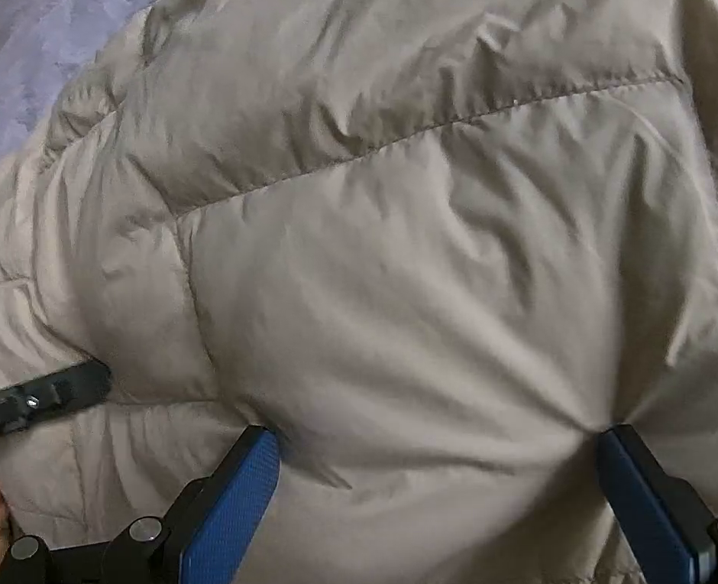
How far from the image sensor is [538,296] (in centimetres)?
9.9

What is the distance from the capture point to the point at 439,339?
10.8cm

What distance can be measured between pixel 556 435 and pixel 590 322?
1.15 inches

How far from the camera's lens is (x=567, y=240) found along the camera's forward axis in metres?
0.094

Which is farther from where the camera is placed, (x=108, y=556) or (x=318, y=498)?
(x=318, y=498)

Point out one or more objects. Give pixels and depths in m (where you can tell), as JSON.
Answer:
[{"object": "lavender embossed bedspread", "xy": [88, 1]}, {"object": "beige quilted puffer jacket", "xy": [486, 214], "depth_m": 0.103}]

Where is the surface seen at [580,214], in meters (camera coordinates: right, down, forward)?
(0.047, -0.017, 0.093)

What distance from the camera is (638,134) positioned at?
0.278ft

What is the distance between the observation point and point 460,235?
10.5 cm

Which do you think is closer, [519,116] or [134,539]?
[134,539]

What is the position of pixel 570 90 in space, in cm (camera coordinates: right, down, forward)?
(4.6, -4.7, 9.2)

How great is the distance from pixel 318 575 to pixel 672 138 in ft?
0.520

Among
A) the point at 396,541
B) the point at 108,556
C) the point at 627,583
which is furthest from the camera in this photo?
the point at 396,541

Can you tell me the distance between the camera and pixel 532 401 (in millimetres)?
103

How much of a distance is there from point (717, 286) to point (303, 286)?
0.100 metres

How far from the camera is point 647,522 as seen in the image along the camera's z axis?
0.068m

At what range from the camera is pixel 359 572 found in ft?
0.410

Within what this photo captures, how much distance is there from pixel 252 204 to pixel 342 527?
0.096 m
